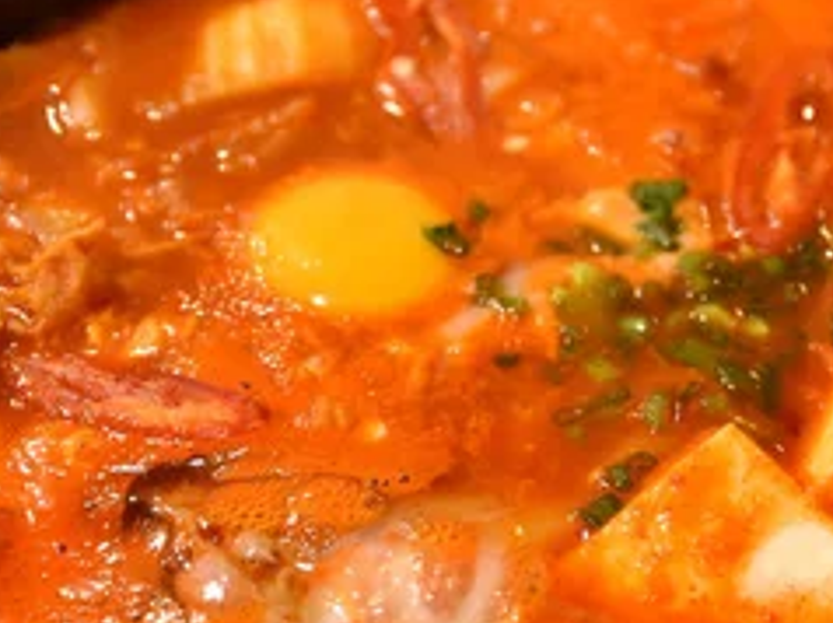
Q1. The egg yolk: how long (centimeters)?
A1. 2.7 centimetres

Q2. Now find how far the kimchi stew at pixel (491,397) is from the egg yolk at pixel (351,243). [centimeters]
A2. 3.3 centimetres

